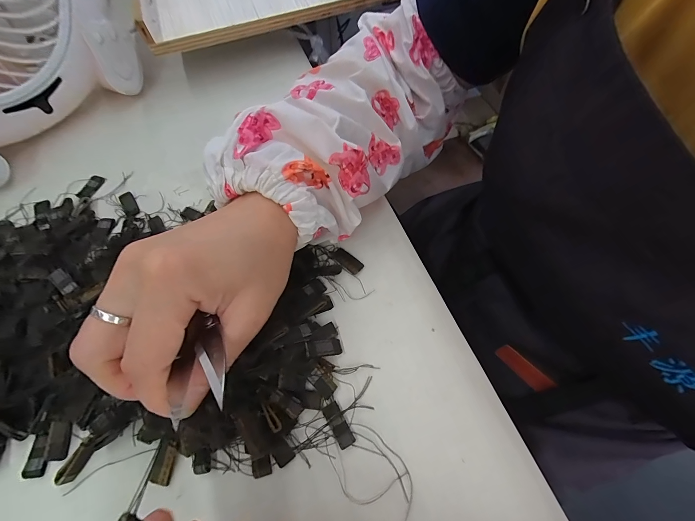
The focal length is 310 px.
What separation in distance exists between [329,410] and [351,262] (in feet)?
0.313

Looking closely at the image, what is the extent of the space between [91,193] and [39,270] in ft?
0.276

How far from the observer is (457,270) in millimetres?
378

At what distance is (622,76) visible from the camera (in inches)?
4.86

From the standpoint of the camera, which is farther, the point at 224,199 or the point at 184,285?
the point at 224,199

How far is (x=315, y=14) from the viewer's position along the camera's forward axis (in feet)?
0.992

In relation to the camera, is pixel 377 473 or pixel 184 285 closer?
pixel 184 285

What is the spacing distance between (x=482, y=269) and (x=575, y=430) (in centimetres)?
18.7

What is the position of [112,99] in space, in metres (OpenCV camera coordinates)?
(-0.237, -0.163, 0.313)

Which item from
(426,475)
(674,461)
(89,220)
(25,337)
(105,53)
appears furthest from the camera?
(674,461)

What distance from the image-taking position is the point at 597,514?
310 mm

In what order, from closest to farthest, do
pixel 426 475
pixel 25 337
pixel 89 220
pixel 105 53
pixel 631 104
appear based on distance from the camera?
pixel 631 104 < pixel 426 475 < pixel 25 337 < pixel 89 220 < pixel 105 53

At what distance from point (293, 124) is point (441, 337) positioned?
15.4 cm

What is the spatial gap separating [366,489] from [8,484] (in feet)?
0.640

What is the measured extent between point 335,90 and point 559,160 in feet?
0.463

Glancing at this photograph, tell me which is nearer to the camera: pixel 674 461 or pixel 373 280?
pixel 373 280

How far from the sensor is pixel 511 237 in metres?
0.243

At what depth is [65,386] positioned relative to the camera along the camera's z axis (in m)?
0.176

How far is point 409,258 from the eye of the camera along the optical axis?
224 millimetres

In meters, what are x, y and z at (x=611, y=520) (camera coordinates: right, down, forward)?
(0.257, 0.253, 0.302)

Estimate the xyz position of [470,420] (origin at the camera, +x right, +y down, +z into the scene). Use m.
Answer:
(0.071, 0.092, 0.177)

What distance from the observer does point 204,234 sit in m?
0.138

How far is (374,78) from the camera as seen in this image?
8.29 inches
